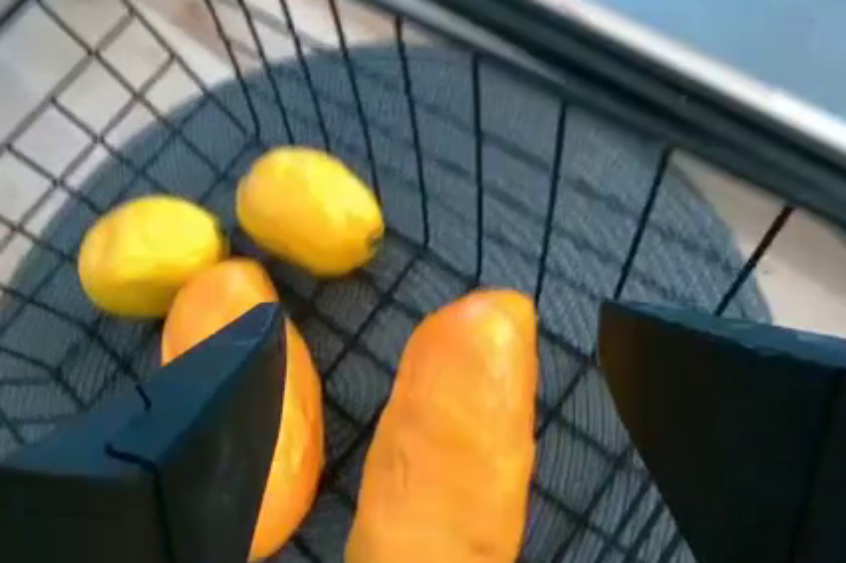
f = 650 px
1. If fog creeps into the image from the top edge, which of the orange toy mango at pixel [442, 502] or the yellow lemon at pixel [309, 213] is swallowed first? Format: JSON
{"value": "the yellow lemon"}
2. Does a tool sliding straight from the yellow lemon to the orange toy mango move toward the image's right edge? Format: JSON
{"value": "yes"}
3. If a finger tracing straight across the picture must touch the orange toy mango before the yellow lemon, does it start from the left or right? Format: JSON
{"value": "right"}
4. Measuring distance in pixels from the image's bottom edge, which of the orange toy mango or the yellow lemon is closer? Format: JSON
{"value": "the orange toy mango"}
